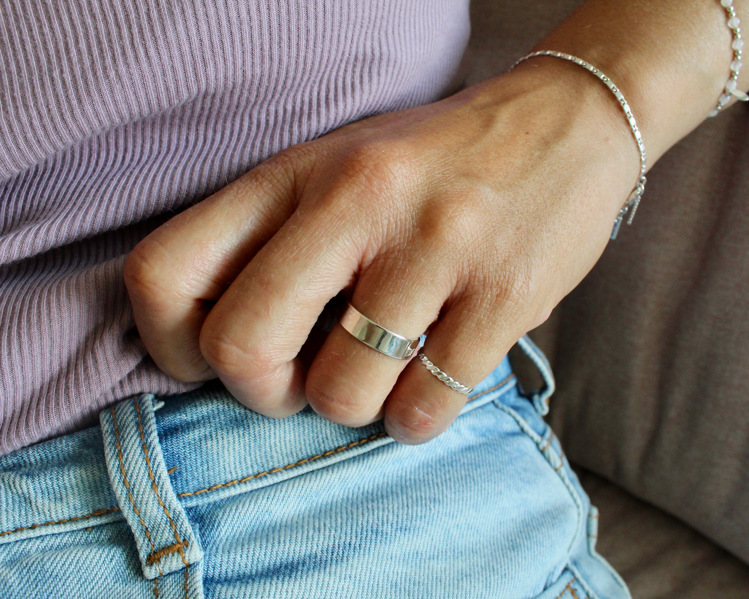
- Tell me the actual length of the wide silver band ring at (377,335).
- I'd say 0.019 m.
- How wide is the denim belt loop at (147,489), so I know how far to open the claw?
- Best guess: 0.013 m.
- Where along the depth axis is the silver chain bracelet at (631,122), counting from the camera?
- About 0.211 m.
